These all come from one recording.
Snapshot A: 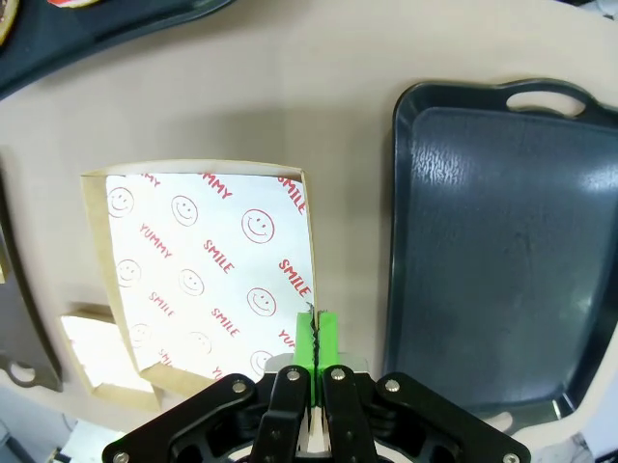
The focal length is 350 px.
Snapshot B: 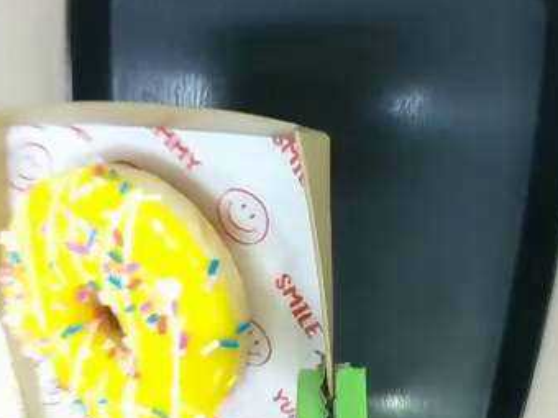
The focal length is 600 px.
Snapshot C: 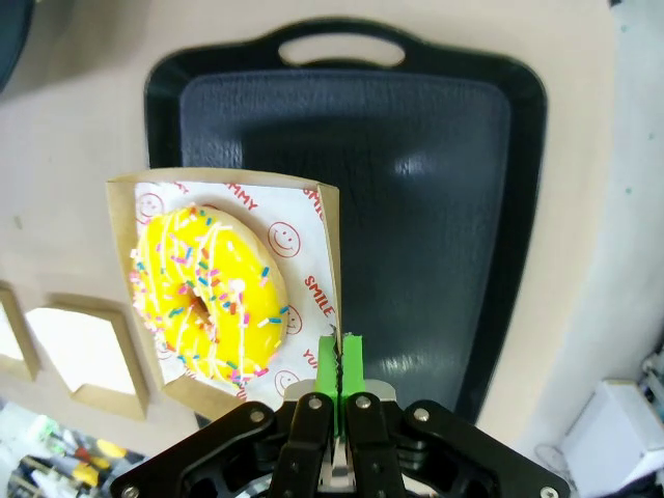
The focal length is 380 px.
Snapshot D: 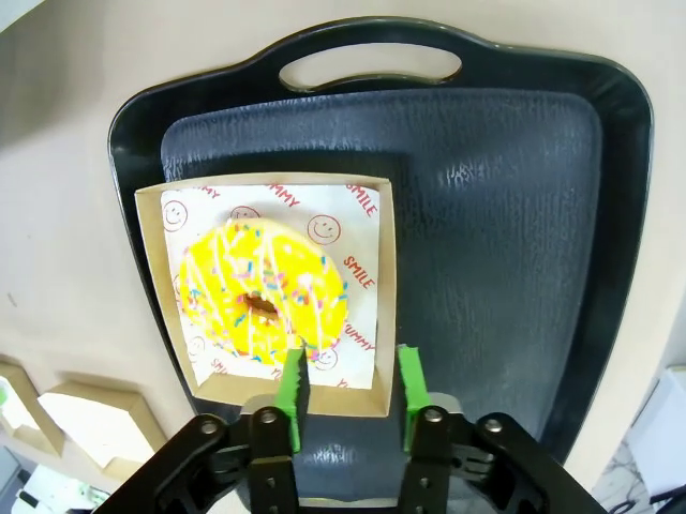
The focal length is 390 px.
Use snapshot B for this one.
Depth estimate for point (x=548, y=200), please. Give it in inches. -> 12.5
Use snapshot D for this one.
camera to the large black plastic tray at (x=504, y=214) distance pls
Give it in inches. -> 7.8
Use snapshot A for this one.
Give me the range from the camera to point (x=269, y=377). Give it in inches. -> 4.1
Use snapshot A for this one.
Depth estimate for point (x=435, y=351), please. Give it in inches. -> 13.5
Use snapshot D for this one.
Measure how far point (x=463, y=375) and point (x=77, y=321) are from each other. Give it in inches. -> 12.1
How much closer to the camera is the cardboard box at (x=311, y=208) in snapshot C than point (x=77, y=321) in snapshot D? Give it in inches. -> 5.2
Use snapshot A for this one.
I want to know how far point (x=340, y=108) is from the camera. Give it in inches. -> 10.6
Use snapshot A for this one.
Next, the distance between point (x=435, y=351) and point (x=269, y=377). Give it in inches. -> 11.3
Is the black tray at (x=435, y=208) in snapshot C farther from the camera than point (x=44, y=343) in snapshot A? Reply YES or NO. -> NO
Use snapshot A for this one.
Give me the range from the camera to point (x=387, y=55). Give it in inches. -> 9.8
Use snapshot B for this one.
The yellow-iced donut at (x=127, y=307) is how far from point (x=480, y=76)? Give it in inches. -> 9.7
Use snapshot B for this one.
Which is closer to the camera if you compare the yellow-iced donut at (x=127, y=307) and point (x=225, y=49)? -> yellow-iced donut at (x=127, y=307)
